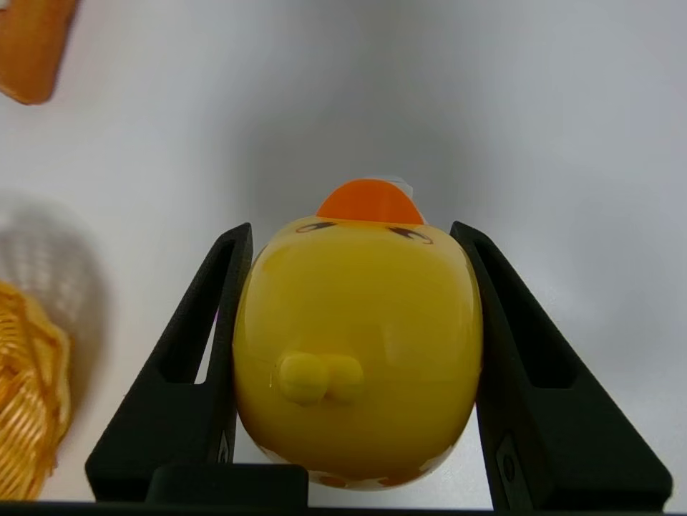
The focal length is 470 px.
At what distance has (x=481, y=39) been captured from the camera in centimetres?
21.9

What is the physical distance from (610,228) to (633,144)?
0.124 feet

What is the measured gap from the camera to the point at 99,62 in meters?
0.22

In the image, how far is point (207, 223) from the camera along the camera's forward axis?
0.716 ft

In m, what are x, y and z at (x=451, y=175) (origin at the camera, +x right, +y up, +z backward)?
(0.049, 0.038, -0.219)

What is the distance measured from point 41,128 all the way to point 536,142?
9.27 inches

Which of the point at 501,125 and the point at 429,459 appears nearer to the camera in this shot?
the point at 429,459

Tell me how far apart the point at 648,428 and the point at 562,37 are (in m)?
0.18

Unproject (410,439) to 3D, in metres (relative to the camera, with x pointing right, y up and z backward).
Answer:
(0.012, -0.034, -0.089)

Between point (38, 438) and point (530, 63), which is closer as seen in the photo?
point (38, 438)

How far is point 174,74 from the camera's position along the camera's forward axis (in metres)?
0.22

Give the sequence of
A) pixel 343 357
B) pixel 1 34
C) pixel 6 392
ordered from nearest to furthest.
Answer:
pixel 343 357, pixel 1 34, pixel 6 392

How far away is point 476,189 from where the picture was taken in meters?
0.22

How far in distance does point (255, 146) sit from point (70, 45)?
0.10 meters

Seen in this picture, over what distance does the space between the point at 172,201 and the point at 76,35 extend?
0.314ft

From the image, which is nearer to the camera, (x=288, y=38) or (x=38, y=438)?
(x=38, y=438)

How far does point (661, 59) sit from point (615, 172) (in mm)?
52

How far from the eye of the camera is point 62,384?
0.19 meters

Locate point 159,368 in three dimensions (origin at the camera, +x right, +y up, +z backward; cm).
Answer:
(-3.7, -2.2, -9.0)

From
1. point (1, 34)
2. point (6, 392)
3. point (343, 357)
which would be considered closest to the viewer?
point (343, 357)

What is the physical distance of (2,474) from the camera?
0.20 meters

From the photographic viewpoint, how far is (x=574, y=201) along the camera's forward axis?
0.706 feet

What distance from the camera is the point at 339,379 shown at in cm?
8.3
